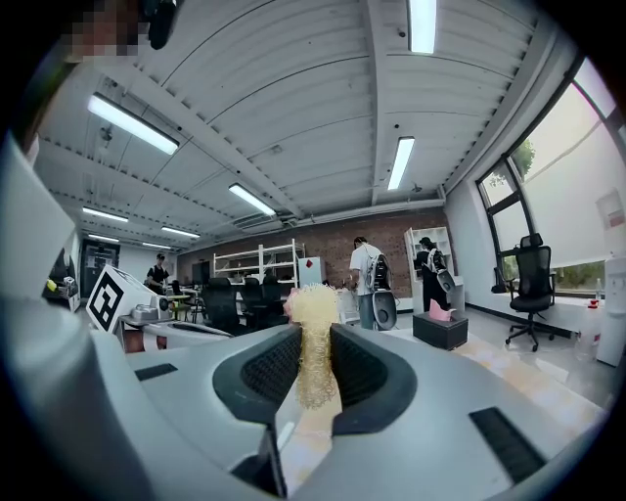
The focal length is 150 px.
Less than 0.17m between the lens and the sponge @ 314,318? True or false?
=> true
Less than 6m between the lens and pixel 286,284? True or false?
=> true
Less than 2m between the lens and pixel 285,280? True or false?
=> false
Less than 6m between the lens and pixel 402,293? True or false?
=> true
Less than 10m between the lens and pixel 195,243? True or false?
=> true
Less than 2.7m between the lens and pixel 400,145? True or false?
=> true
